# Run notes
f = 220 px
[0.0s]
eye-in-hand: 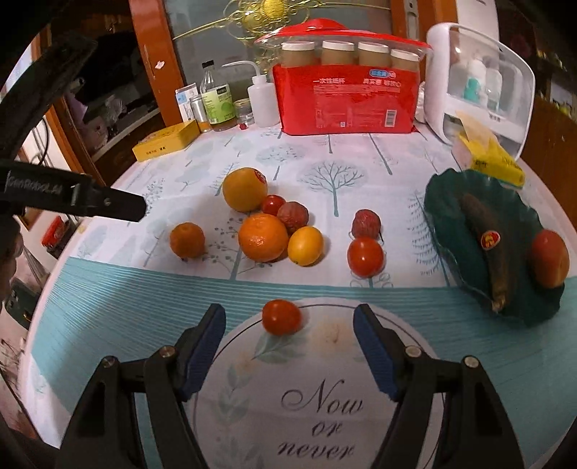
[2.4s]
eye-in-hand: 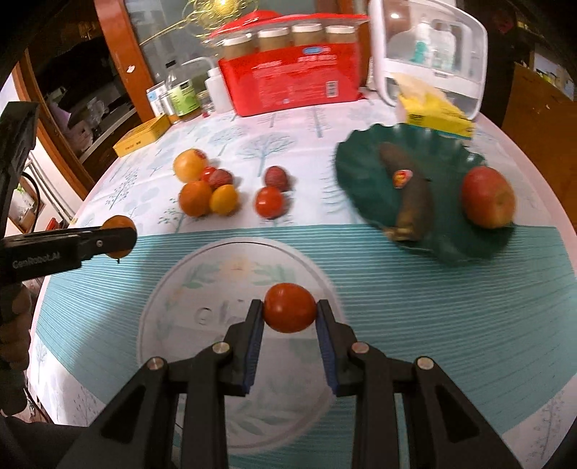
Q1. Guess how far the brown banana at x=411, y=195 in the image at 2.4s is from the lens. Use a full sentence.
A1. The z-distance from the camera to the brown banana at x=411, y=195 in the image at 2.4s is 17.8 centimetres.

